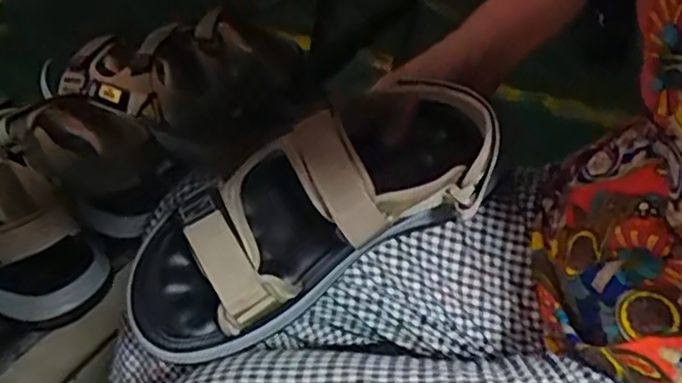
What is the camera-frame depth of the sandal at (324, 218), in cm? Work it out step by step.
Edge pixels: (126, 314), (500, 125)
Real size across the view ≈ 26.9 cm
Size in pixels = √((500 − 126)² + (314 − 125)²) = 419 px
Focal length ≈ 680 px
Depth = focal length × real size ÷ size in pixels = 680 × 26.9 ÷ 419 = 43.7 cm
